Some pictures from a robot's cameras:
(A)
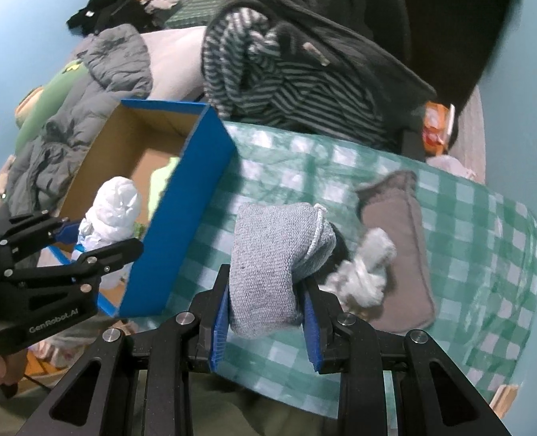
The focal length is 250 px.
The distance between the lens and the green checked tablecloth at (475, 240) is 27.4 cm.
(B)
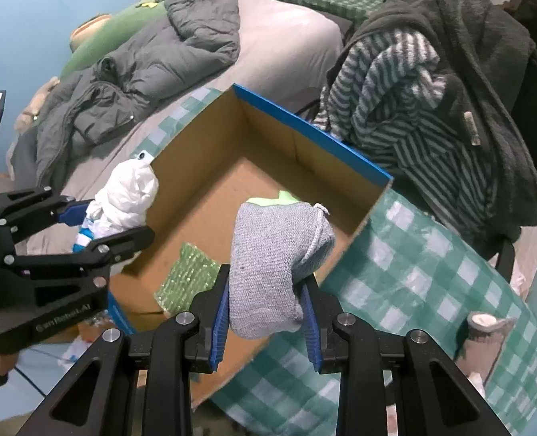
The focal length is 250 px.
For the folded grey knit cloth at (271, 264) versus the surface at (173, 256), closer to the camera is the folded grey knit cloth at (271, 264).
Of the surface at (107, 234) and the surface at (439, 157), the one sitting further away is the surface at (439, 157).
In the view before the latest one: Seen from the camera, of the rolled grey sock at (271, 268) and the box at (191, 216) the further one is the box.
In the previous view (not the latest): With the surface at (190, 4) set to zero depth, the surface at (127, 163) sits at -93.3 cm.
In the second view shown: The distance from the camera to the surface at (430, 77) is 26.9 cm.
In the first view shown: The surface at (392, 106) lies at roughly 40.5 cm from the camera.
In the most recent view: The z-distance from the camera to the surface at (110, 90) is 70.9 cm.
